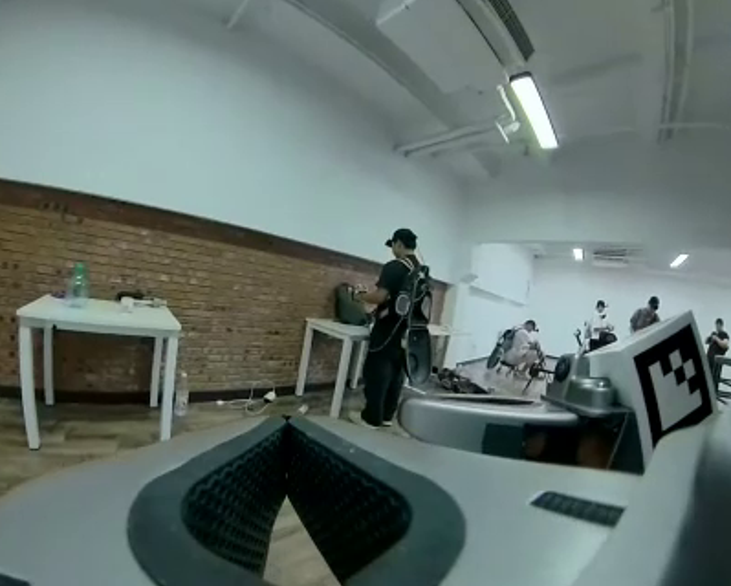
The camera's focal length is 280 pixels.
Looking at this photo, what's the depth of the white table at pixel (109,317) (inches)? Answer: 37.8
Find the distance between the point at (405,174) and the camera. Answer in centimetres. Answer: 325.0
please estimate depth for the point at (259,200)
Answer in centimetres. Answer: 189.4
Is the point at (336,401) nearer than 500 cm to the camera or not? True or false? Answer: true
